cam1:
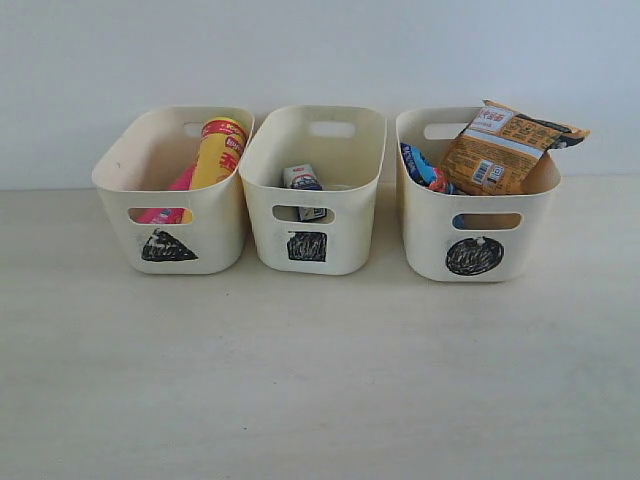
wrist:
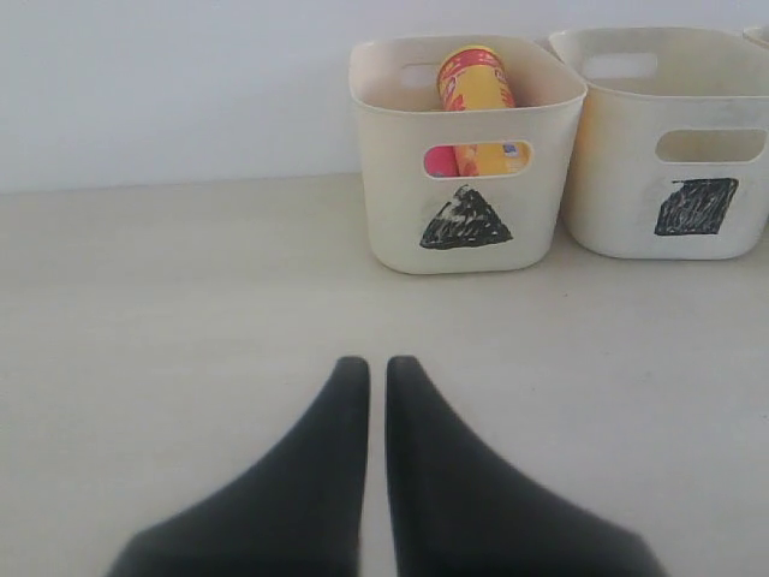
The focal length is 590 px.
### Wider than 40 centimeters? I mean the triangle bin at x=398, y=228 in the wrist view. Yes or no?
No

